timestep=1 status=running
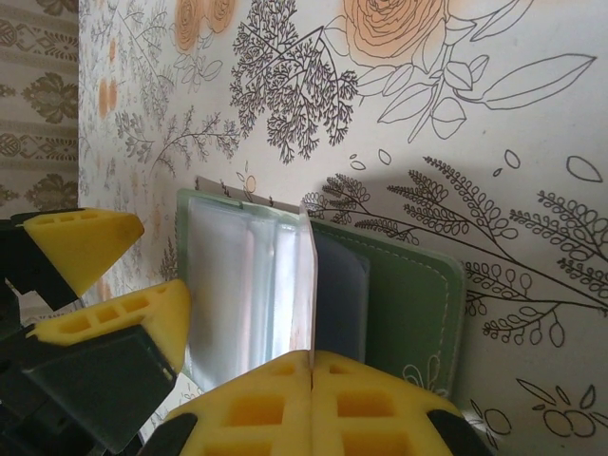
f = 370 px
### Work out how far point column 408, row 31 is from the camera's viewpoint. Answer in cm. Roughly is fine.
10 cm

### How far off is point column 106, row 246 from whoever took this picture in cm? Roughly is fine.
24 cm

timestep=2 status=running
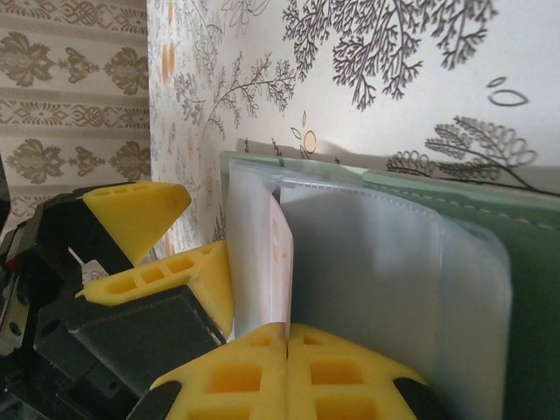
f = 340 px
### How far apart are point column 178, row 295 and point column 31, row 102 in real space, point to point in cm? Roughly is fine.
52 cm

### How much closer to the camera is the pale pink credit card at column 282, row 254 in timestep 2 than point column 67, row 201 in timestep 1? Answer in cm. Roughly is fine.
47 cm

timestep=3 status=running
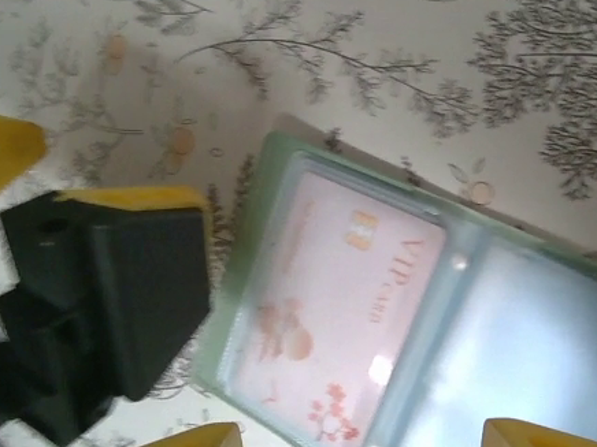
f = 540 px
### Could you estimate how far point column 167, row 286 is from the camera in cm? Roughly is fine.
15 cm

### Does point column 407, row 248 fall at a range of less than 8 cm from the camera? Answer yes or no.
no

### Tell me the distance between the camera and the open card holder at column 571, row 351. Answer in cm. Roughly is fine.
15 cm

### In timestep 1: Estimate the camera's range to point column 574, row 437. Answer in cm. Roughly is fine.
7 cm

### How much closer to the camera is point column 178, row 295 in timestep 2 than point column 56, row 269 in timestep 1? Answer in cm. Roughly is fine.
10 cm

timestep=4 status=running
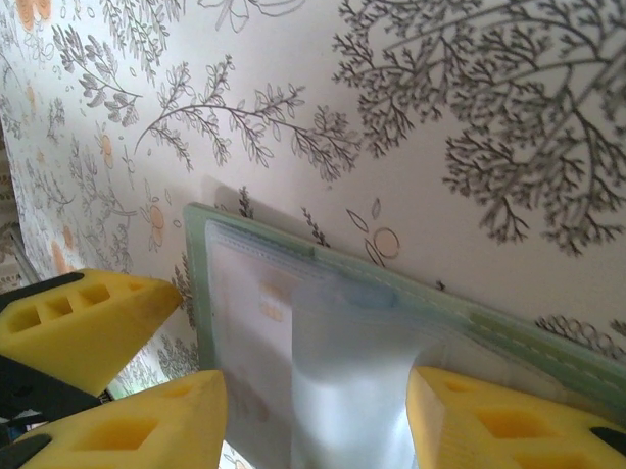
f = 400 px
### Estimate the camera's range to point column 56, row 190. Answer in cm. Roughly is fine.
30 cm

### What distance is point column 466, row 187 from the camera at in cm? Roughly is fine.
8 cm

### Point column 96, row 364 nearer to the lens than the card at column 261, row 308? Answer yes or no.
no

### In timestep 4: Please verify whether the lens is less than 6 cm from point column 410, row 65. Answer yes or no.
no

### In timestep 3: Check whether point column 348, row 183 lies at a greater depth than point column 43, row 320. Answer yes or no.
yes

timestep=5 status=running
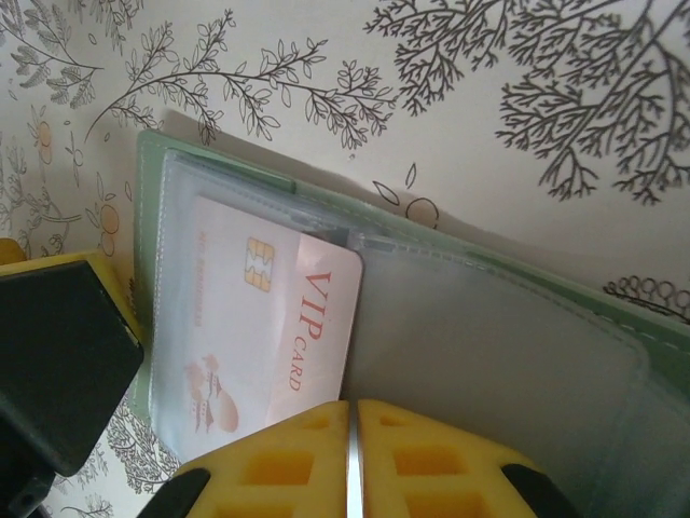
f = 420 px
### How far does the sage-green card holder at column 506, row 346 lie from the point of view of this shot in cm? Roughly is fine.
8 cm

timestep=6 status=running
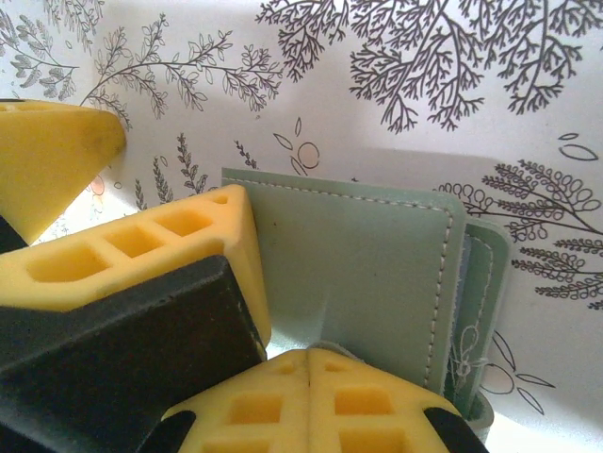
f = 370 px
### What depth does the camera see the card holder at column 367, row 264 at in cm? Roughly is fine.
8 cm

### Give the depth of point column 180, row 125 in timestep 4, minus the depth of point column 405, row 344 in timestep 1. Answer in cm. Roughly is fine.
5 cm

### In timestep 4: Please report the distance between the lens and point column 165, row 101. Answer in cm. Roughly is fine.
15 cm

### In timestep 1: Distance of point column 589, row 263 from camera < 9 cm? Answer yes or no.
yes

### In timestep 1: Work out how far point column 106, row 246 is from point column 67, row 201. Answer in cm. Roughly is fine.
41 cm

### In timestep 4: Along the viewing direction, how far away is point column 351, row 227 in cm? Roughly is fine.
10 cm

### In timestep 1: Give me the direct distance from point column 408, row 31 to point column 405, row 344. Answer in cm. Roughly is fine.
8 cm

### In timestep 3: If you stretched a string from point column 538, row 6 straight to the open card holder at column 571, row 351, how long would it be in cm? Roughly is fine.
10 cm

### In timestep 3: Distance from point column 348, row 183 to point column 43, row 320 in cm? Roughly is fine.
10 cm

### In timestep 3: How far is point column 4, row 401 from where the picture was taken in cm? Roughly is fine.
14 cm

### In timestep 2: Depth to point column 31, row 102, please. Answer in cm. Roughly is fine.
48 cm

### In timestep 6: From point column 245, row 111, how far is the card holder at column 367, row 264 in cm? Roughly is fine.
6 cm

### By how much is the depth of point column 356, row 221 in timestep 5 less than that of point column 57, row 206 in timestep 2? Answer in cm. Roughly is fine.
10 cm

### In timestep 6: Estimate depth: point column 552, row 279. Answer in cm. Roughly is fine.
8 cm

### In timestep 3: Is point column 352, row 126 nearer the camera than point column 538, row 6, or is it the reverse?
point column 538, row 6

